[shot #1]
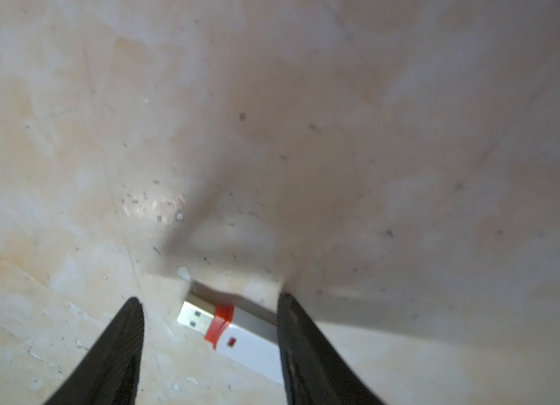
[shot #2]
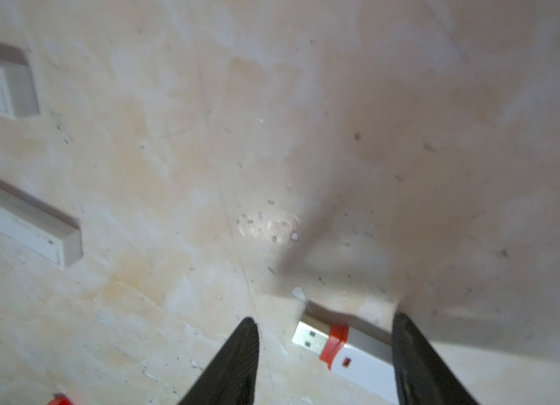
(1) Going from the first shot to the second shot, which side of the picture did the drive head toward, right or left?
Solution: Right.
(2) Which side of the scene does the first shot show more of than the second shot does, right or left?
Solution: Right.
